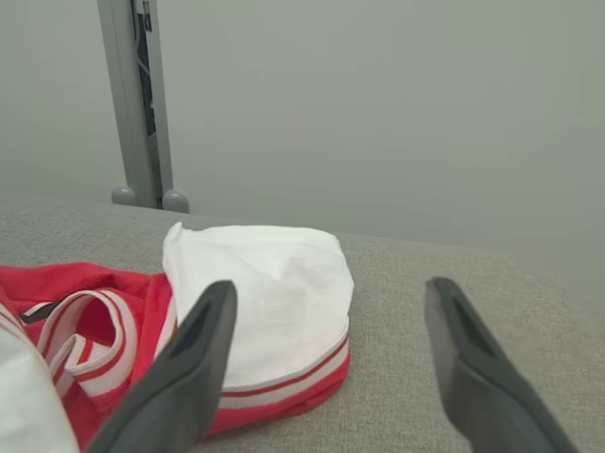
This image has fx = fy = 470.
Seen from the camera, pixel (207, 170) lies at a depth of 700 millimeters.
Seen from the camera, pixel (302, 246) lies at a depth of 275 millimeters.
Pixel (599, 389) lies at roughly 277 millimeters from the camera.
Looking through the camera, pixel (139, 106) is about 668 millimeters away.
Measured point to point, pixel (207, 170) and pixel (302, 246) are 456 millimeters apart.
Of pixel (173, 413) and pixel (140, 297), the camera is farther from pixel (140, 297).
